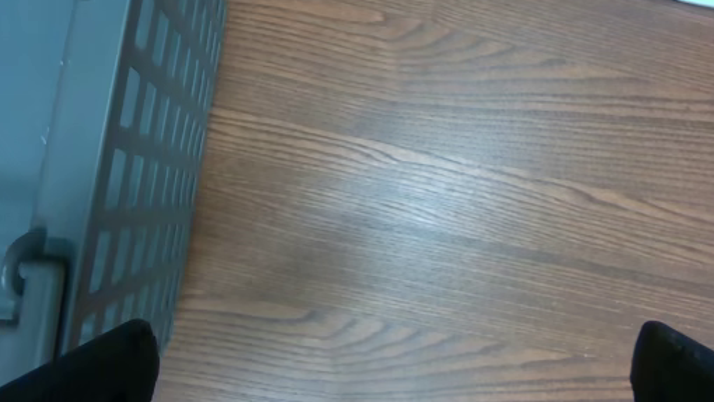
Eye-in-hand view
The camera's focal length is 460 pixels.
What's the distance from my viewpoint to the surface at column 511, row 93? Tell me briefly.
Answer: Depth: 429mm.
What's the distance from my viewpoint to the surface at column 6, row 130? Tell me briefly.
Answer: Depth: 404mm.
What's the distance from my viewpoint to the surface at column 416, row 252? Tell me briefly.
Answer: Depth: 422mm.
What's the distance from my viewpoint to the surface at column 513, row 158? Tell me briefly.
Answer: Depth: 427mm.
What's the distance from my viewpoint to the surface at column 321, row 23? Tell me briefly.
Answer: Depth: 423mm.
What's the distance from my viewpoint to the surface at column 286, row 321? Tell me briefly.
Answer: Depth: 417mm.
